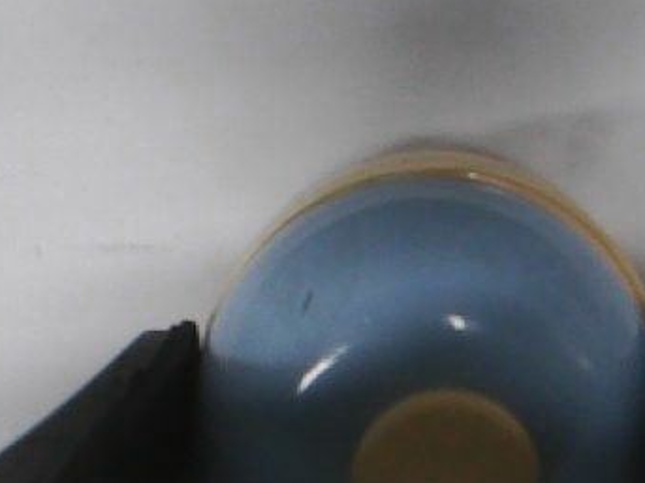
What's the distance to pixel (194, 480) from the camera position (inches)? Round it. The camera is 5 in from pixel (194, 480).
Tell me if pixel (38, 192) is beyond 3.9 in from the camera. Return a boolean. true
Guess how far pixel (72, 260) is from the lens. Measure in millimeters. Its depth is about 165 mm.
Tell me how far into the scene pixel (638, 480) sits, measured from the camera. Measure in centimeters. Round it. That's 10 cm.
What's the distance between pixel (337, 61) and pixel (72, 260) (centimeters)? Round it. roughly 6 cm
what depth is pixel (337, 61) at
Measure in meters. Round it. 0.16 m from the camera.
